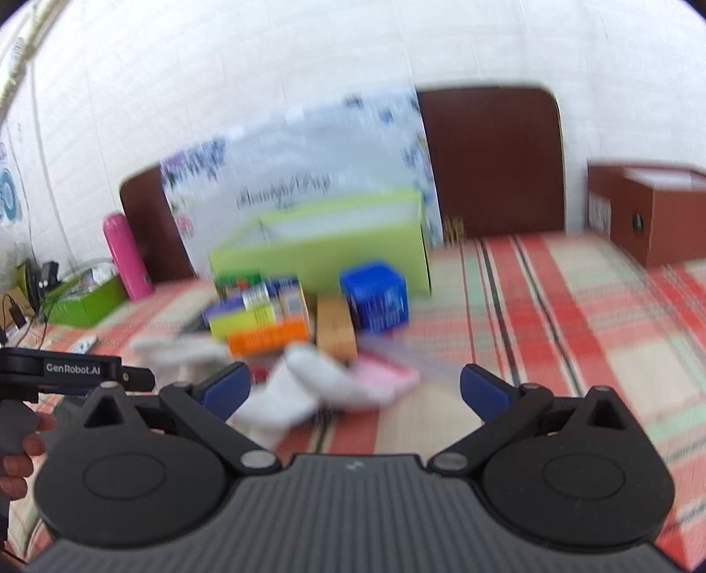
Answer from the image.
**which of the blue cube-like box at (375,293) and the open light-green box at (327,251) does the camera see from farther away
A) the blue cube-like box
B) the open light-green box**
B

**Let me know the depth of the pink bottle at (126,256).
A) 57 cm
B) 32 cm**
A

**Find the distance between the spot at pixel (589,268) and the camera.
A) 16 cm
B) 69 cm
C) 33 cm
D) 144 cm**
C

**Please tell me the depth of the spot at pixel (587,103) as seen from the camera.
A) 36 cm
B) 20 cm**
A

**Tell me the distance from the camera to the orange box at (269,340).
A) 28 cm
B) 14 cm**
A

**The spot at pixel (454,107) nearer to the lens than the spot at pixel (354,353)?
A) No
B) Yes**
A

**Does the spot at pixel (183,128) sit beyond the 100 cm mark from the camera?
A) Yes
B) No**
B

**Distance of the spot at pixel (519,120) from the lens?
A) 158 cm
B) 39 cm
C) 79 cm**
B

